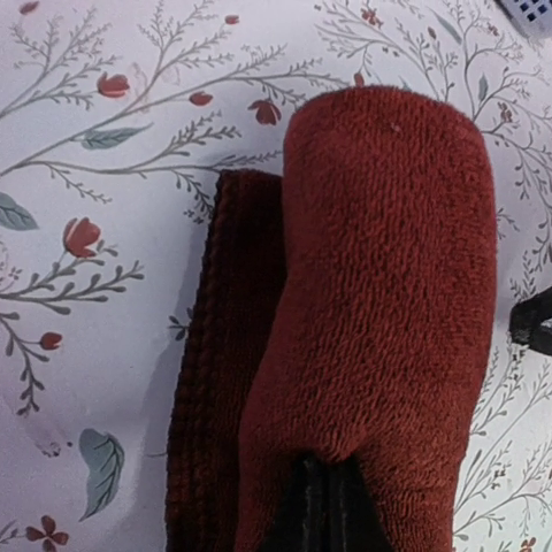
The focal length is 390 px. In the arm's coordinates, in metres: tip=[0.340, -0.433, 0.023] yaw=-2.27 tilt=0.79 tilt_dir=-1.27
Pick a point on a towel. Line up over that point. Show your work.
Towel: pixel (365, 367)
Spot straight below the gripper: (325, 468)
Error right in the image ≈ -0.003 m
Error up in the image ≈ 0.028 m
Image right, in the arm's axes = (cos(yaw), sin(yaw)) = (cos(-2.27), sin(-2.27)) = (-0.644, -0.765)
Image up, in the arm's axes = (-sin(yaw), cos(yaw)) = (0.765, -0.644)
Move = error right · image right + error up · image up = -0.003 · (-0.644, -0.765) + 0.028 · (0.765, -0.644) = (0.023, -0.016) m
Goal = tip + move = (0.340, -0.433) + (0.023, -0.016) = (0.363, -0.449) m
Length of the move = √(0.023² + (-0.016)²) = 0.028 m
Lined up before the move (within 0.02 m)? 0.028 ≥ 0.02, so no
